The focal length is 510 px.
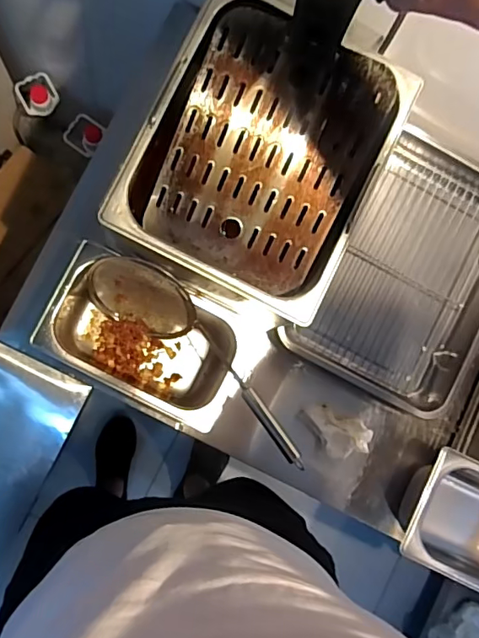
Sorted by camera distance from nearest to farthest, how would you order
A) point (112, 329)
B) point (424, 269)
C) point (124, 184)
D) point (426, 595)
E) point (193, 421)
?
point (124, 184), point (193, 421), point (112, 329), point (424, 269), point (426, 595)

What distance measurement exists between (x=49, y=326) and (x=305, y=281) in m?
0.328

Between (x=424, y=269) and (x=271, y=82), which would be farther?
(x=424, y=269)

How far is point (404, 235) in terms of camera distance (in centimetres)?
87.0

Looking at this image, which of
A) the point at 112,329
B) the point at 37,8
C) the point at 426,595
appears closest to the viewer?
the point at 112,329

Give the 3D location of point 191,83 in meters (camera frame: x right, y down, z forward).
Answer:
(-0.058, -0.261, 0.581)

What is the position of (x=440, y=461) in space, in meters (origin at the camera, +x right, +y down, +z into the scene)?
(0.273, 0.202, 0.735)

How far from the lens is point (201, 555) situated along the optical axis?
378mm

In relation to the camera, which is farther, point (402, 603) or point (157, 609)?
point (402, 603)

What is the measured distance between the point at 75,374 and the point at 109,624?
18.32 inches

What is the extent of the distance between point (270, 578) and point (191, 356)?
1.470ft

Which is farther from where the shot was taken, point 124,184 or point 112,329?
point 112,329

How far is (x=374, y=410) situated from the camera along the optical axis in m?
0.814

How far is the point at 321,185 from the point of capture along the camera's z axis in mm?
592

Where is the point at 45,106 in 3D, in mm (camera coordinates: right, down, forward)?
(-488, -524, 1244)

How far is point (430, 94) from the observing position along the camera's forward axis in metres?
0.858

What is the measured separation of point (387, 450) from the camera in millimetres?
824

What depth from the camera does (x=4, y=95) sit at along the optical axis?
125.4 cm

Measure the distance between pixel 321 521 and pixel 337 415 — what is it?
35.10 inches

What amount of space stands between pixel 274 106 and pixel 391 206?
0.351 metres

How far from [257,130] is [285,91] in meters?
0.048

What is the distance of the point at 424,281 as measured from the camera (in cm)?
86.3

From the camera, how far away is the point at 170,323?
0.736 meters
